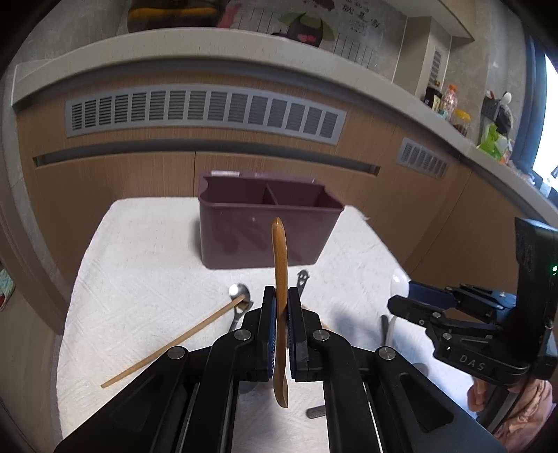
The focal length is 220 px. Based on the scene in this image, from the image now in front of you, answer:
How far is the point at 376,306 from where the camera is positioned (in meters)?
0.289

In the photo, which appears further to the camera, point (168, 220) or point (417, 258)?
point (417, 258)

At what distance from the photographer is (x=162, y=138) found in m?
0.327

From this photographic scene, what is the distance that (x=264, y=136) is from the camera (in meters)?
0.383

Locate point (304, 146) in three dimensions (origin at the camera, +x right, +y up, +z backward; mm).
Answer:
(52, 185, -417)

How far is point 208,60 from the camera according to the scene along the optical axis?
25.9 centimetres

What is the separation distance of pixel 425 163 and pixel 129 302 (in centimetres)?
77.0

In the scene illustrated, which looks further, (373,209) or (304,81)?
(373,209)

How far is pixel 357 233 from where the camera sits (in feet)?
1.446

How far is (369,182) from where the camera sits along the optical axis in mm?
521

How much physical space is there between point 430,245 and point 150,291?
93.8cm

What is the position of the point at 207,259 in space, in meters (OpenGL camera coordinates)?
(-0.096, -0.032, -0.272)

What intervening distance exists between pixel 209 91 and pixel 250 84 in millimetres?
74

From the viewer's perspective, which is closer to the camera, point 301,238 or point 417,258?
point 301,238

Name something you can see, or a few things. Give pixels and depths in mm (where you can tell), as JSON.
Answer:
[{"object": "wooden spoon", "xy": [279, 279], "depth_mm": 103}, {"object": "white cloth", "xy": [139, 279], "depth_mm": 234}, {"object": "purple two-compartment utensil holder", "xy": [266, 226]}]

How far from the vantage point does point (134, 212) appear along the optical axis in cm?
33.0

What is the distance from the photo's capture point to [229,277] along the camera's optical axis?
0.280 meters

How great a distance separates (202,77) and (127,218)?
0.280 m
